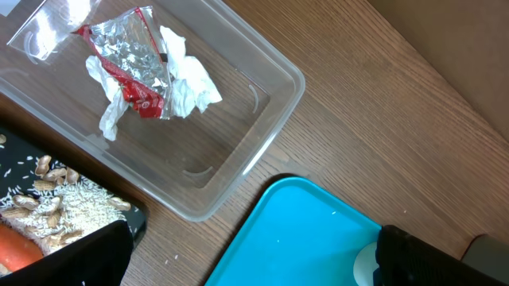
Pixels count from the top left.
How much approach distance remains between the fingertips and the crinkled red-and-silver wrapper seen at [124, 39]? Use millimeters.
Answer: 221 millimeters.
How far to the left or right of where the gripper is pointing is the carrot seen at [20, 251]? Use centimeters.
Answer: Left: 26.1 centimeters.
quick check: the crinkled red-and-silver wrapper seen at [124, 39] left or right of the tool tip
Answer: Left.
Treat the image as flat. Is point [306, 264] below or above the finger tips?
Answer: Below.
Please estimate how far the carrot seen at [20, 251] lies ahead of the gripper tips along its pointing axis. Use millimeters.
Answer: 131 millimeters.
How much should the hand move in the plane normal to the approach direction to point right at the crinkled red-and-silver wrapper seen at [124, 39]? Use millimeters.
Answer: Left: 139 millimeters; up: 52 millimeters.
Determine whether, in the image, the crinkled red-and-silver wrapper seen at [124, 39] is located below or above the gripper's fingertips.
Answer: Above.
